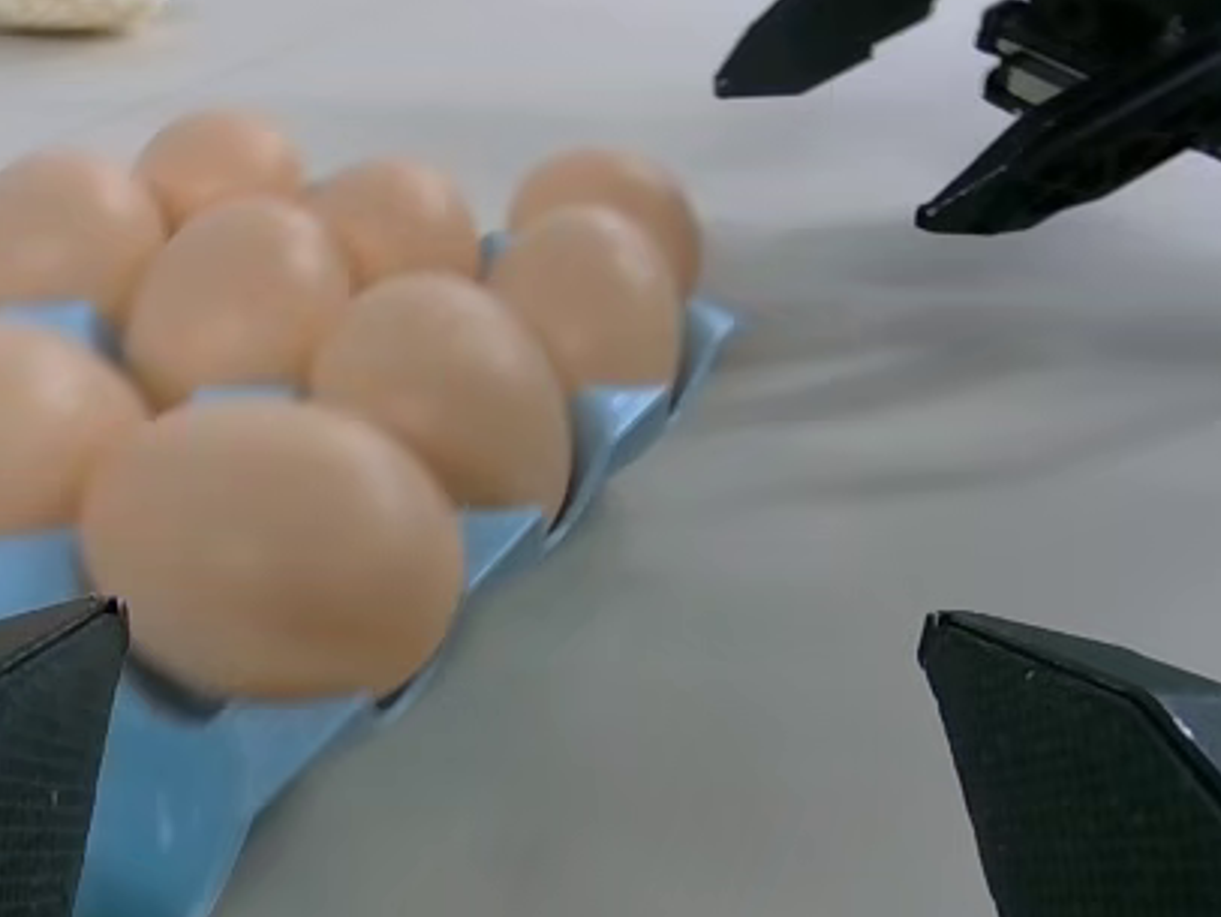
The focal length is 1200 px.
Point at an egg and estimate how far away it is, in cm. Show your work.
Position in the image: (281, 551)
Edges: (85, 548), (461, 548)
Span in the image = 461 - 85 = 376 px
Actual span ~ 4.9 cm
Depth = focal length * actual span / span in the image = 1200 * 4.9 / 376 = 15.6 cm
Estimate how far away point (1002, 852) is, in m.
0.09
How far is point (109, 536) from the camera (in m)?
0.15
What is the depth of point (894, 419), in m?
0.26
